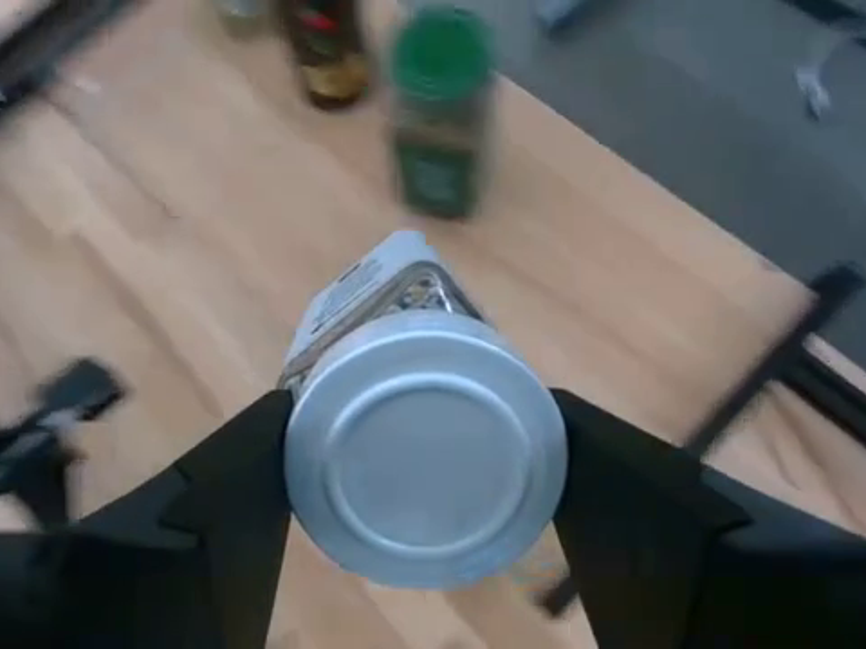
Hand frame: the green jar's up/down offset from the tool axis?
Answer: 52mm up
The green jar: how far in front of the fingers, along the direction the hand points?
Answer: 156mm
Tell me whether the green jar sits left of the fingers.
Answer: nope
